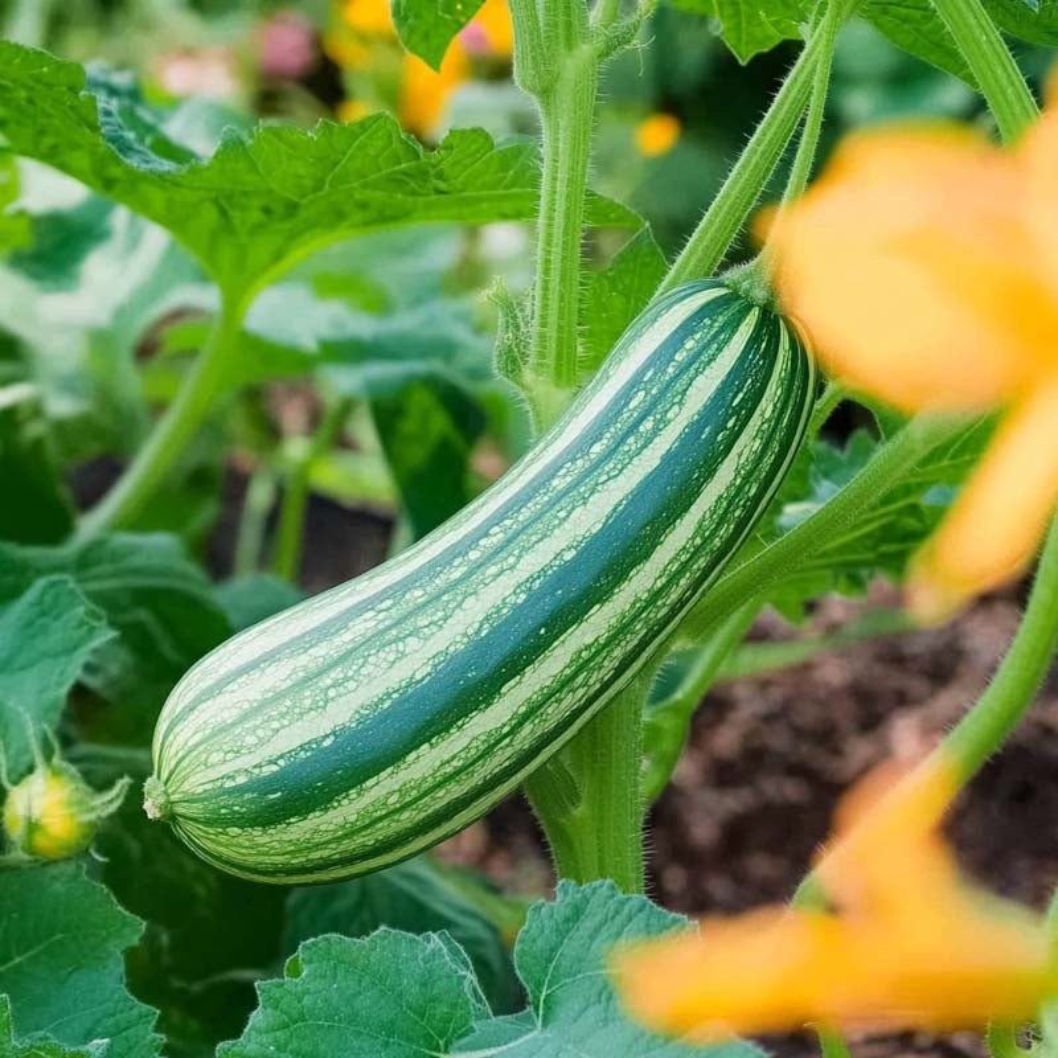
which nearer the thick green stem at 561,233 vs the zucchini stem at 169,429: thick green stem
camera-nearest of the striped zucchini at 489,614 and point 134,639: striped zucchini at 489,614
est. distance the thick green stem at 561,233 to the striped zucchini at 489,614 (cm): 10.1
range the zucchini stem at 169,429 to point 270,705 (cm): 31.3
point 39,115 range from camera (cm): 66.4
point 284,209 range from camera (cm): 70.4
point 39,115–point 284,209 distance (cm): 7.9
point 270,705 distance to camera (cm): 55.1
